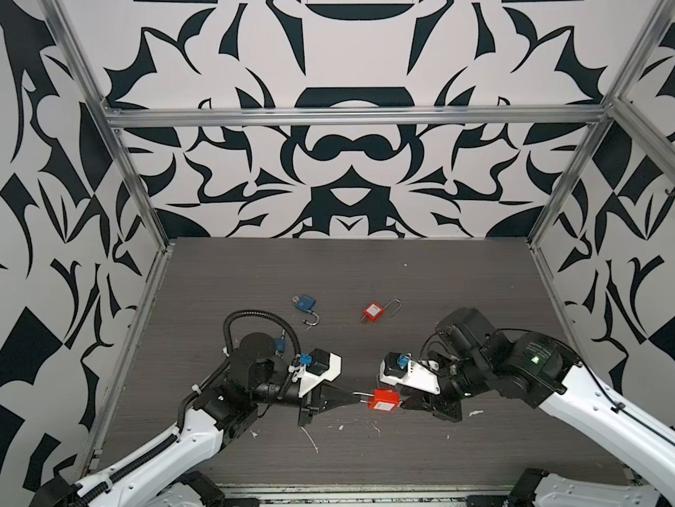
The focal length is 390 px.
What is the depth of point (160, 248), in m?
1.281
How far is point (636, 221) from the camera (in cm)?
88.1
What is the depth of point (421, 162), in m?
1.090
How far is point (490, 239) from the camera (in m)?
1.276
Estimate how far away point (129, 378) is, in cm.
96.9
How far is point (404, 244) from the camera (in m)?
1.283
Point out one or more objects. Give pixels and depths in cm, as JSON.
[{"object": "blue padlock", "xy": [305, 303], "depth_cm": 107.8}]
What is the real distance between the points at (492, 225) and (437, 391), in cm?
81.1
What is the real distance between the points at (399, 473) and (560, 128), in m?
0.930
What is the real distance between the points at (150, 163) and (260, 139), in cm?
31.4
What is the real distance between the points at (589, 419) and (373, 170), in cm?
82.4
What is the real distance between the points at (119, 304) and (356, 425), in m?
0.703
